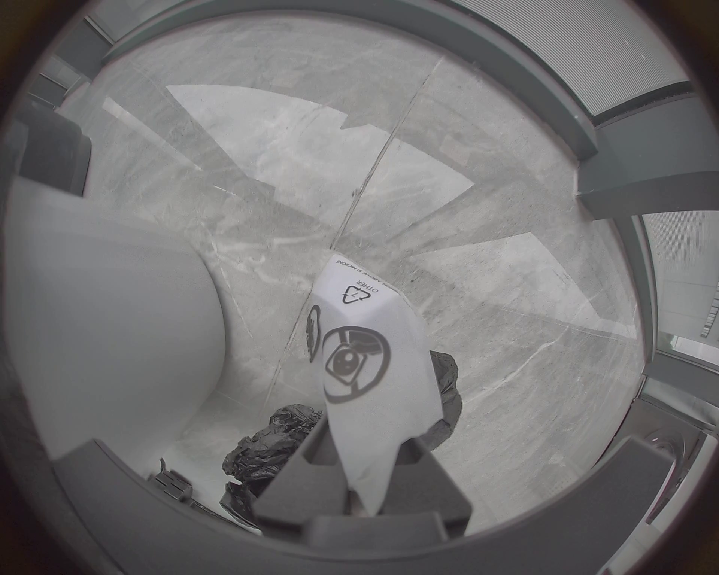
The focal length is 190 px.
(1) Quick one: depth of the spot at pixel 428,182?
Solution: about 16 centimeters
(2) Checking: how far is the spot at pixel 376,217 from the spot at pixel 428,182?
Solution: about 6 centimeters
(3) What is the distance between the camera and the spot at pixel 392,262?
Solution: about 17 centimeters
(4) Now find how far the spot at pixel 490,265 is from the spot at pixel 305,194.
Solution: about 19 centimeters
(5) Depth to the spot at pixel 236,339, please.
Solution: about 17 centimeters
